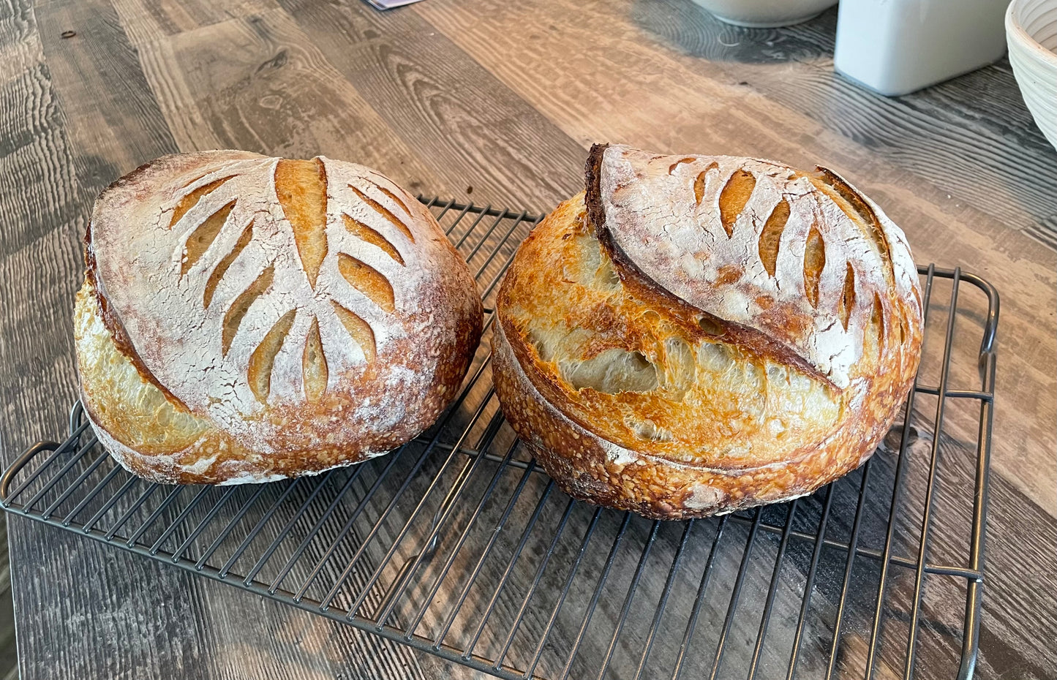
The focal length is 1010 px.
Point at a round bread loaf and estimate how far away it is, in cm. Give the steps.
Position in the image: (705, 333)
Edges: (496, 364), (917, 301)
Size in the image = √((917 − 496)² + (364 − 301)²) = 426 px
Physical size ≈ 21.0 cm
Depth = focal length × physical size / size in the image = 1010 × 21.0 / 426 = 49.8 cm
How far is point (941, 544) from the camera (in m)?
0.53
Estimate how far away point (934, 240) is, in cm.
72.2
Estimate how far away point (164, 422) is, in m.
0.54
